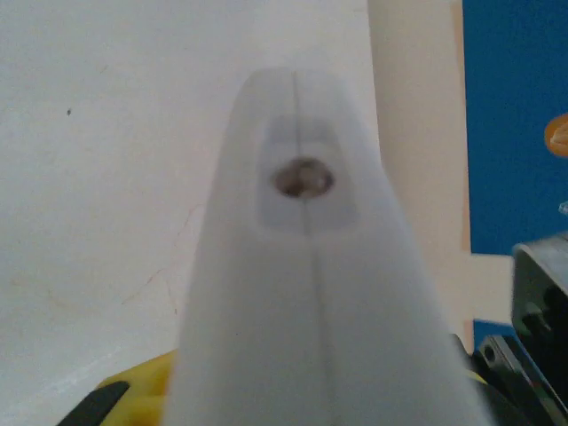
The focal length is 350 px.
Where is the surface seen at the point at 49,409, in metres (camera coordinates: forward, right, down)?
(0.191, -0.130, 0.109)

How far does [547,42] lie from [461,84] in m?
0.116

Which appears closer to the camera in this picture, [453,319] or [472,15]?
[472,15]

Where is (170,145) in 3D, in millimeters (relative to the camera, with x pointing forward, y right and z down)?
(254, -83, -48)

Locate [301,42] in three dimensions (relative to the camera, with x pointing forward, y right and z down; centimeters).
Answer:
(39.2, 1.9, -19.2)

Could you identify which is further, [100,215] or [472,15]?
[472,15]

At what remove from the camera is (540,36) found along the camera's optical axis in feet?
1.612

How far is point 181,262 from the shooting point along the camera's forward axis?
26.2cm

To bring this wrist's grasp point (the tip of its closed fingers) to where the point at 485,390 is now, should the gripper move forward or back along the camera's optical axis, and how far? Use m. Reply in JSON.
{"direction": "back", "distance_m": 0.034}

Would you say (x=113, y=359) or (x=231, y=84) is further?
(x=231, y=84)

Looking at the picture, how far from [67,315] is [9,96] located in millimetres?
121

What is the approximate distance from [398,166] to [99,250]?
549mm

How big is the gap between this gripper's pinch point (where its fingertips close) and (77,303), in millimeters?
165

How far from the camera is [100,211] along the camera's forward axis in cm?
21.3

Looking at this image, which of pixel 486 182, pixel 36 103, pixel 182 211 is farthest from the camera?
pixel 486 182

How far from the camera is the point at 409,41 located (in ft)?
1.917

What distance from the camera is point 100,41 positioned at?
21.2 centimetres

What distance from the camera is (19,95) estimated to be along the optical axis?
0.179 metres

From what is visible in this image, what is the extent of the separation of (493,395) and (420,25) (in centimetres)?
64.2

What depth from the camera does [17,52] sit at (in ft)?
0.585

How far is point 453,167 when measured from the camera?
0.591 metres

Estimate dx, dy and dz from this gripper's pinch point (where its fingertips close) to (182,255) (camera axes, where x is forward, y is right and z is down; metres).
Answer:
(0.169, -0.078, -0.003)

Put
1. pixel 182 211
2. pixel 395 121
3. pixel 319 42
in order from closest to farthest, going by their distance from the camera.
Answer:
pixel 182 211, pixel 319 42, pixel 395 121

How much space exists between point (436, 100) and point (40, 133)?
572 mm

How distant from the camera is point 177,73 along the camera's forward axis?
0.258 metres

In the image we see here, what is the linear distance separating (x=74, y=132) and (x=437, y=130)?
0.555 m

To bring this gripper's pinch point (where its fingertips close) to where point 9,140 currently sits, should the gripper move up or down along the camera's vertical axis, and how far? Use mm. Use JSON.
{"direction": "up", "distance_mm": 71}
